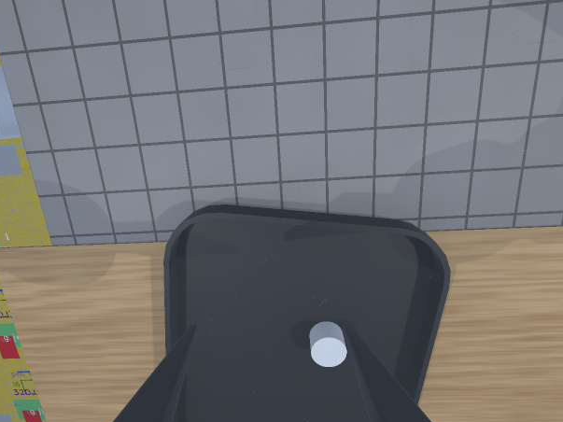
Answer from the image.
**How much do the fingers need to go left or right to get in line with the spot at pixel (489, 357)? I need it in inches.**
7.1 in to the right.

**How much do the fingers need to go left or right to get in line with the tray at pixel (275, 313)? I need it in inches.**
0.2 in to the right.

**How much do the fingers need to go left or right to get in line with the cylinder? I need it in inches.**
1.7 in to the right.

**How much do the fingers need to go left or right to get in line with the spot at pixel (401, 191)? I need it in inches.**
3.7 in to the right.

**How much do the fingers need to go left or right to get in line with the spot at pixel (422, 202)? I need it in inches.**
4.4 in to the right.

